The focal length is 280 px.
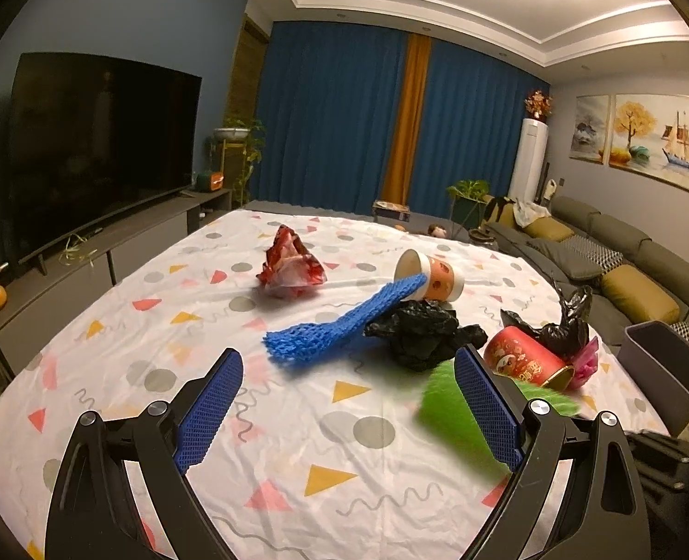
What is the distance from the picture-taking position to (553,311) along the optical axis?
403 millimetres

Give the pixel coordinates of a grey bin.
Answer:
(671, 374)

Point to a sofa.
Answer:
(630, 267)

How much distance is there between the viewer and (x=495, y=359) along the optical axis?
241 millimetres

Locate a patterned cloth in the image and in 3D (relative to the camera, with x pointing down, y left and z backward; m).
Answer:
(269, 434), at (0.109, 0.053, -0.174)

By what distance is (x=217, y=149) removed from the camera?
1.939m

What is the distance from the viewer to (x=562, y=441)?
1.89 inches

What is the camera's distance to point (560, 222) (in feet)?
6.931

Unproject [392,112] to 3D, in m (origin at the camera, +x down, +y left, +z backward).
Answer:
(-1.899, -0.540, -2.754)

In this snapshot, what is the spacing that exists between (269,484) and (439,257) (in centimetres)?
50.4

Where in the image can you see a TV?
(98,151)

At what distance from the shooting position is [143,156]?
1176 millimetres

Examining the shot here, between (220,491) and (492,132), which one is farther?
(492,132)

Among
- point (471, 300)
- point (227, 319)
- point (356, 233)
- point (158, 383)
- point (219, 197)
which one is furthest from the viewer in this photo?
point (219, 197)

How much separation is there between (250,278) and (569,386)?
43.1 cm

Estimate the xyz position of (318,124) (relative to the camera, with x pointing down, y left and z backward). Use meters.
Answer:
(-1.780, 0.300, -2.867)

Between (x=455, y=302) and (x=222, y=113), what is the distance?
8.579 ft

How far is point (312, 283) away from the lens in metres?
0.336

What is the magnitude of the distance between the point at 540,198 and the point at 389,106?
2121mm

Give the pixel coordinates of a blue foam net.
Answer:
[338, 331]

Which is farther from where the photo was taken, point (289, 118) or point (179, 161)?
point (289, 118)

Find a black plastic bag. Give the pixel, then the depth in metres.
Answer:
(422, 331), 0.233 metres

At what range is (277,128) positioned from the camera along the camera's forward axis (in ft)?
9.524
